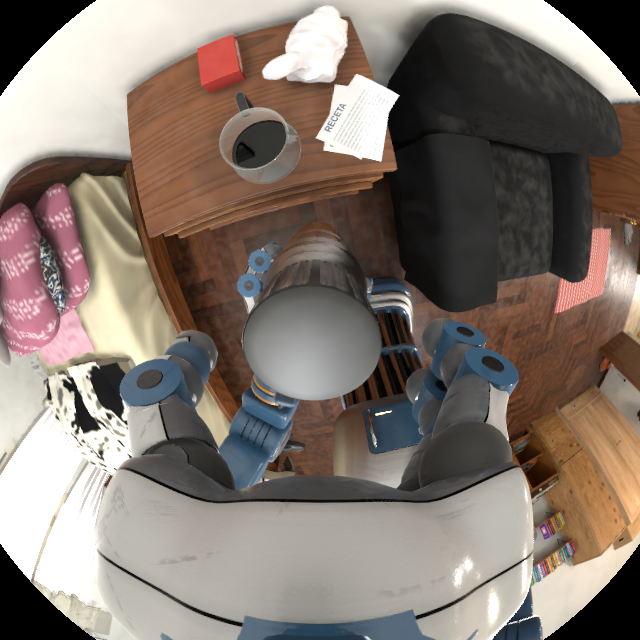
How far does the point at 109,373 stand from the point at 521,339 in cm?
236.8

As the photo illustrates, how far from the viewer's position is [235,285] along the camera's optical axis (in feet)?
3.594

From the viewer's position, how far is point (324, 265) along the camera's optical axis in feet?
0.447

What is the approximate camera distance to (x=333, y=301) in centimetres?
10.5

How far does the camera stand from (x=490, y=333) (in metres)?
1.235

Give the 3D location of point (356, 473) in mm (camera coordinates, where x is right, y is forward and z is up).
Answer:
(71, 387, -299)

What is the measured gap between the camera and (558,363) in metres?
1.413

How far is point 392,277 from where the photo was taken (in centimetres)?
102.5

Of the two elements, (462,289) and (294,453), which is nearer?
(462,289)

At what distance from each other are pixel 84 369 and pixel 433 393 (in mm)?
1146

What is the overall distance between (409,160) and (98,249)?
97.7cm

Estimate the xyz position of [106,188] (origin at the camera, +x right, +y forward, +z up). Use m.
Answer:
(-0.739, 0.480, 0.455)

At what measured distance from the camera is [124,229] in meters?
0.602

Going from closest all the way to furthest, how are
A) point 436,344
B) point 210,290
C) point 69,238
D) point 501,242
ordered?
point 436,344 < point 69,238 < point 501,242 < point 210,290

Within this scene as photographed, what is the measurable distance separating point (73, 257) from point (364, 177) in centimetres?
79.0

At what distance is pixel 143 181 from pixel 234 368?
115.5cm

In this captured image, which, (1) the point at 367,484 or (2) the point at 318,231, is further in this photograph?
(2) the point at 318,231

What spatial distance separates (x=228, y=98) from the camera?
27.8 centimetres

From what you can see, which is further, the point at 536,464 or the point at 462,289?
the point at 536,464

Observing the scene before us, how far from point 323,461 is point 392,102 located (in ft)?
7.349

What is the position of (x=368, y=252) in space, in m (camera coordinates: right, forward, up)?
(0.222, 1.030, 0.308)

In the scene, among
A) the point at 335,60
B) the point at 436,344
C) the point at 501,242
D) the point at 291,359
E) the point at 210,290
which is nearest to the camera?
the point at 436,344

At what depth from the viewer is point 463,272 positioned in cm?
50.4
